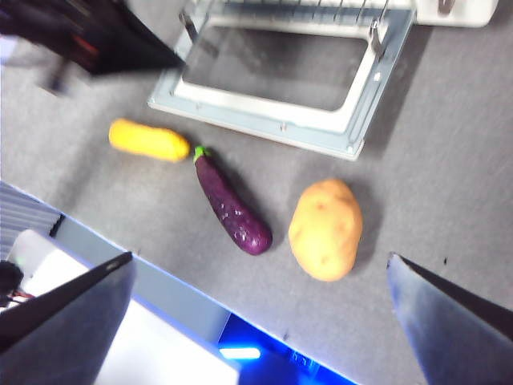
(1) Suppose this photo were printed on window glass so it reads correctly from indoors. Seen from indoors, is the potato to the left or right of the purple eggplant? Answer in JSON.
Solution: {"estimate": "right"}
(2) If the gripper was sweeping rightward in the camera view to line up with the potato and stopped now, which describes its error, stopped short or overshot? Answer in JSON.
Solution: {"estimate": "stopped short"}
